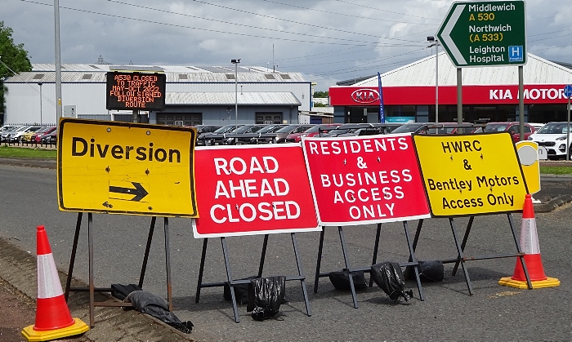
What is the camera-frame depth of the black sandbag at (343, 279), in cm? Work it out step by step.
Opposite edges: (330, 281), (365, 279)
True span parallel to the image plane ≈ 36.6 cm
Apparent span = sqrt((365 - 330)^2 + (281 - 279)^2) = 35 px
Focal length ≈ 760 px
Distance = focal length * true span / apparent span = 760 * 36.6 / 35 = 794.7 cm
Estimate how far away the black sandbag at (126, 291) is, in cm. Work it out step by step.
Opposite edges: (111, 288), (141, 289)
True span parallel to the image plane ≈ 28.8 cm
Apparent span = sqrt((141 - 111)^2 + (289 - 288)^2) = 30 px
Distance = focal length * true span / apparent span = 760 * 28.8 / 30 = 729.6 cm
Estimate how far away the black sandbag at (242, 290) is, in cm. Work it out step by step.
Opposite edges: (224, 299), (257, 276)
True span parallel to the image plane ≈ 39.2 cm
Apparent span = sqrt((257 - 224)^2 + (299 - 276)^2) = 40 px
Distance = focal length * true span / apparent span = 760 * 39.2 / 40 = 744.8 cm
